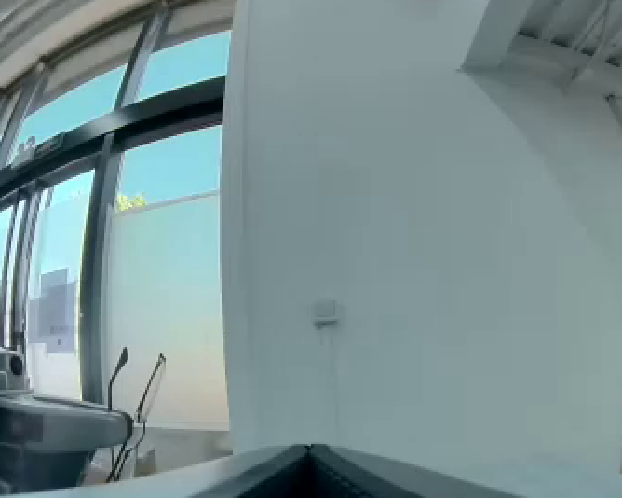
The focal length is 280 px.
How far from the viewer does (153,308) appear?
1.327m

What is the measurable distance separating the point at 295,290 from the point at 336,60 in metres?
1.138

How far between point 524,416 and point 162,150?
2306mm

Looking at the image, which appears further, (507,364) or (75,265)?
(75,265)

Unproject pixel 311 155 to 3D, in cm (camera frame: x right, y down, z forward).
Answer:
(0.3, -37.6, 114.0)

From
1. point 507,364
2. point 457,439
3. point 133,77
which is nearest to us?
point 457,439

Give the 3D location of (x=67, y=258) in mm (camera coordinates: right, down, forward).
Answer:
(-1521, -9, 1470)

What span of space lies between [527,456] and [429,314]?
699mm

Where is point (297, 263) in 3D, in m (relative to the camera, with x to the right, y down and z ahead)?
(-0.050, 0.052, 1.006)

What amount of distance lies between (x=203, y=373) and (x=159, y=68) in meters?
2.268

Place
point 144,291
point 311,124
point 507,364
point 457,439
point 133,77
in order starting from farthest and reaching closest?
point 133,77 → point 144,291 → point 311,124 → point 507,364 → point 457,439

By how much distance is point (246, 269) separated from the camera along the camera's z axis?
3.300 feet

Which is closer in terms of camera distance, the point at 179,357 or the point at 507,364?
the point at 507,364

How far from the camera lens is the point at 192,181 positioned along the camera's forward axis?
156.9 cm

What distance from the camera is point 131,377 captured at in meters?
1.231

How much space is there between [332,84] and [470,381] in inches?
53.60

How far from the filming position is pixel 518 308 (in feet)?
2.927

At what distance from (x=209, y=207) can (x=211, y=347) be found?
2.381 feet

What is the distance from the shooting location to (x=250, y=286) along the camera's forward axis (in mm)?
994

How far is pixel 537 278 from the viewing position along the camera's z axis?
0.921m

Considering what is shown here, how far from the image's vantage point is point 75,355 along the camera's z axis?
1.270 metres

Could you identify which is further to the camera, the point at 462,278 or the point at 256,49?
the point at 256,49

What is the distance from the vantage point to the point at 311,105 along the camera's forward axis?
1.224m
